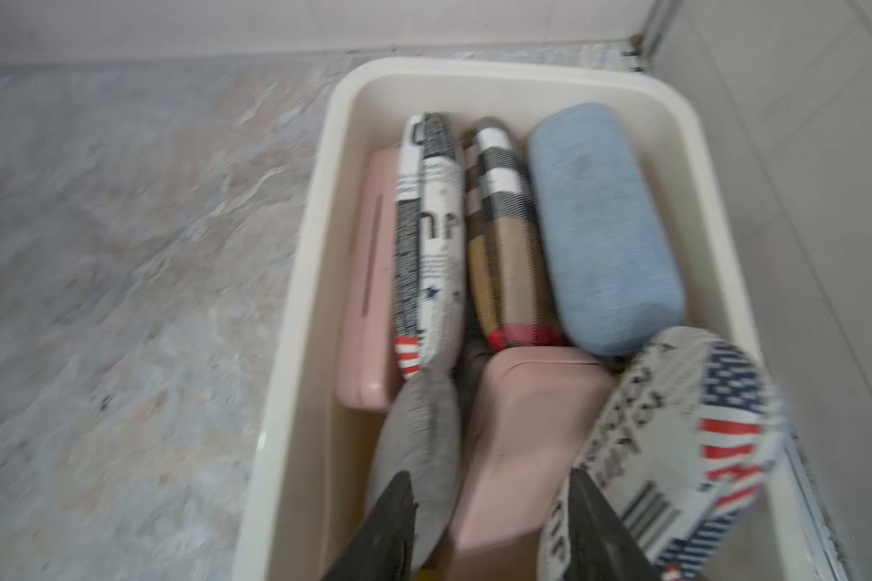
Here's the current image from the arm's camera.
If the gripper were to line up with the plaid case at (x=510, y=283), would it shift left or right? right
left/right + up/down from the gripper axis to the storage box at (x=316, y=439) 9.0 centimetres to the left / 6.4 centimetres down
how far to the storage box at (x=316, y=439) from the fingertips around 13.0 centimetres
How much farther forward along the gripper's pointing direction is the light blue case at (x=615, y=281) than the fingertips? around 9.9 centimetres
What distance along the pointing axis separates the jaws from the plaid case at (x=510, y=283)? around 11.3 centimetres
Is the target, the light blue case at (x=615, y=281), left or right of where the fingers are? right
